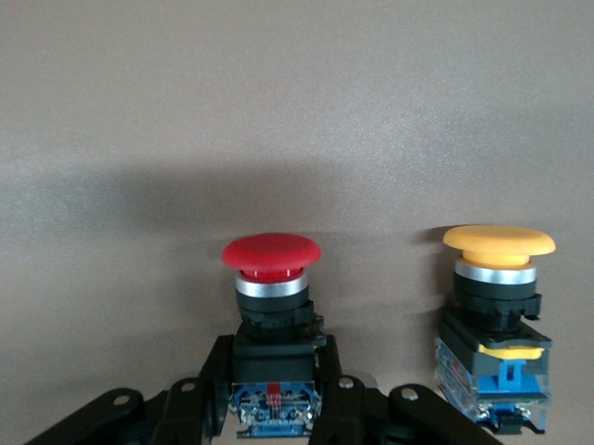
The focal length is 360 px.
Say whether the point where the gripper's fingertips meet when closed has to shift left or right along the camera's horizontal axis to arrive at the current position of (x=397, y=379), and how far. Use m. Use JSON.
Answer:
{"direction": "right", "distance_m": 0.057}

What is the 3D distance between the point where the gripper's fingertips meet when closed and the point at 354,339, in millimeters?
37

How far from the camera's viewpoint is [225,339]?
157mm

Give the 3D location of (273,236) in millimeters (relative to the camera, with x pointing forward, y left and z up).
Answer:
(148, 11, -5)

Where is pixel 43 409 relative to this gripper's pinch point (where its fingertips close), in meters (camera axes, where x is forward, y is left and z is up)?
(0.004, 0.110, -0.028)

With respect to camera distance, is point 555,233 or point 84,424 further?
point 555,233

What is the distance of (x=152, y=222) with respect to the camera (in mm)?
157

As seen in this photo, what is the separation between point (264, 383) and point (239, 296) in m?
0.04

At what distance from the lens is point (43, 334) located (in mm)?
163

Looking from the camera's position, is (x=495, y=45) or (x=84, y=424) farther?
(x=495, y=45)

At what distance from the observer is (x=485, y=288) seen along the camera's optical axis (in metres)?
0.13

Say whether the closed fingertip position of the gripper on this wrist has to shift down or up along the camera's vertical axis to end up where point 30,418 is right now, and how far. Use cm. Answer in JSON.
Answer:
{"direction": "down", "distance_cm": 3.3}

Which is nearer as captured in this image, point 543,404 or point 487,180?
point 543,404

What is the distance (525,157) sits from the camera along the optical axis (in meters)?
0.15

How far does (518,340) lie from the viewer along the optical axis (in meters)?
0.13

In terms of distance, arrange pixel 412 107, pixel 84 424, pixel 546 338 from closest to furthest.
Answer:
1. pixel 84 424
2. pixel 546 338
3. pixel 412 107

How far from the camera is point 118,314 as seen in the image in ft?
0.53

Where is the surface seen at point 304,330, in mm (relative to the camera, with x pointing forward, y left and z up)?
(141, -2, -42)

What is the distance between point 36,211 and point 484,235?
187 mm

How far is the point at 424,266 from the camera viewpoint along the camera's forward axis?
0.526 feet

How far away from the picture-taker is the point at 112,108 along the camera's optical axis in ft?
0.49

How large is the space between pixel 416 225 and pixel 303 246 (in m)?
0.06

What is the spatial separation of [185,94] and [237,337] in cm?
10.2

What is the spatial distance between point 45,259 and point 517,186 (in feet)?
0.69

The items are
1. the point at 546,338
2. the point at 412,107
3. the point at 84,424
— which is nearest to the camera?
the point at 84,424

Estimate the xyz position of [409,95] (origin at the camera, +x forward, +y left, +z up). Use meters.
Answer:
(0.150, -0.046, 0.054)

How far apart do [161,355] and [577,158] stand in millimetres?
206
